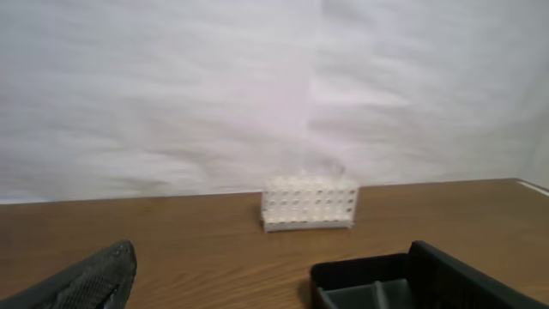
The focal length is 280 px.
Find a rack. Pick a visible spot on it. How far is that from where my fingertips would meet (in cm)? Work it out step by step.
Where the fingertips would meet: pixel (269, 258), depth ≈ 9.6 cm
Rack: pixel (309, 203), depth ≈ 52.7 cm
Forward = object depth - fingertip depth = 52.7 - 9.6 = 43.1 cm
Right of the fingertips ≈ 7.7 cm
Down from the fingertips ≈ 5.6 cm
Straight-line distance = √(forward² + right² + down²) = √(43.1² + 7.7² + 5.6²) = 44.1 cm
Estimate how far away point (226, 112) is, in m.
0.61
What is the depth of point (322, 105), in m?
0.66
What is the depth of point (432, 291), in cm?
7.9
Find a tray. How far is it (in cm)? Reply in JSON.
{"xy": [396, 290], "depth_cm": 39.8}
